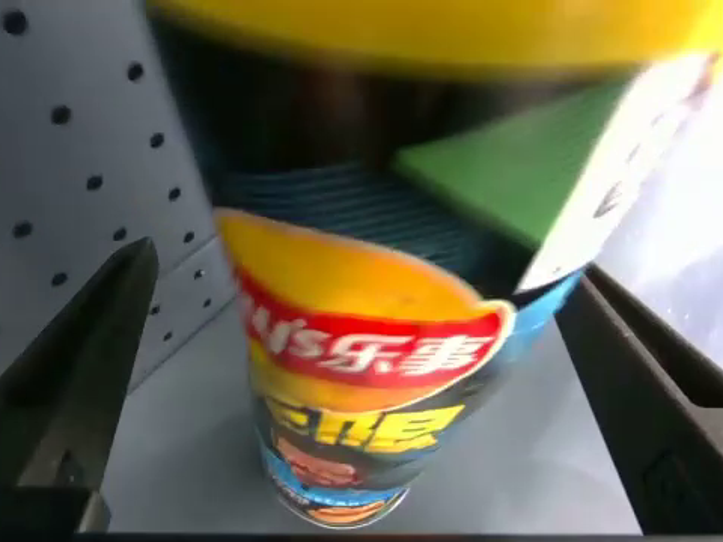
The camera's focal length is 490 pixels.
true distance the surface at (x=67, y=238) to the surface at (x=220, y=354) - 9.4 cm
the surface at (x=529, y=435) depth (from camera) - 22.2 cm
shallower of the surface at (x=88, y=27) and the surface at (x=511, y=387) - the surface at (x=88, y=27)
the surface at (x=26, y=240) depth - 15.8 cm
